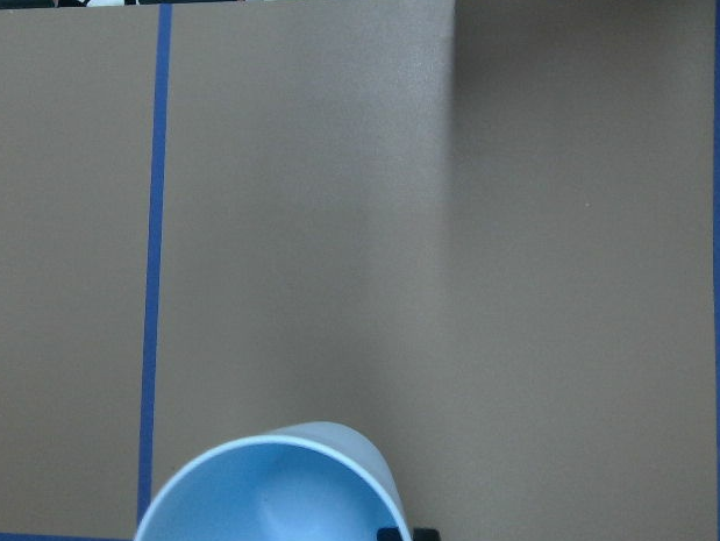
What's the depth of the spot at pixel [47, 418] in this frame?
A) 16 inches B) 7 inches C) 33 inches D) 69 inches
A
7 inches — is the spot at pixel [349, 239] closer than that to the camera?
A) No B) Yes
A
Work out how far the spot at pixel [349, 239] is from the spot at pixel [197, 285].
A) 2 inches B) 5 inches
B
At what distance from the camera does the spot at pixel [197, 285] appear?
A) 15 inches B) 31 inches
A
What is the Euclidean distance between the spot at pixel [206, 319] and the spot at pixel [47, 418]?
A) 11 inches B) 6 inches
B
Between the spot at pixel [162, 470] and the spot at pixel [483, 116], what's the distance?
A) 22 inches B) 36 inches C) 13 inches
C
